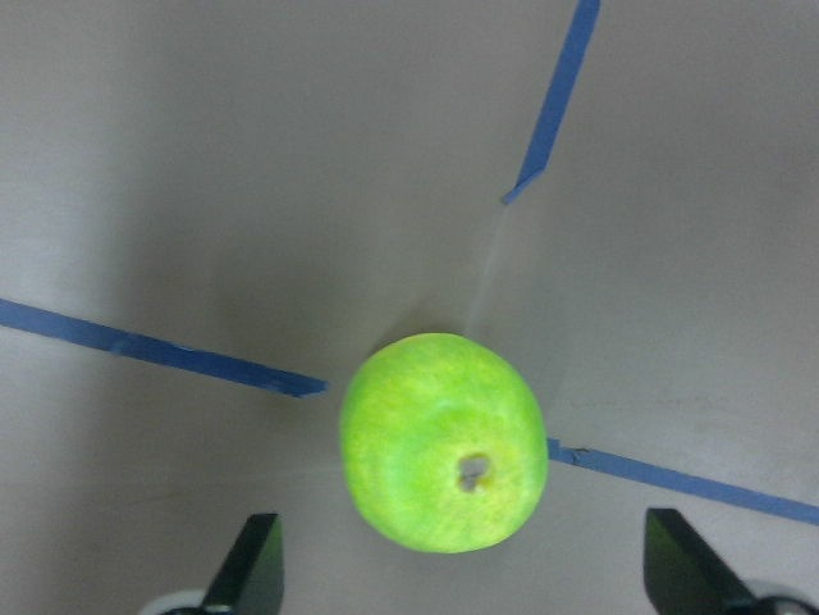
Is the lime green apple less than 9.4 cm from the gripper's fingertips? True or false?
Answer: true
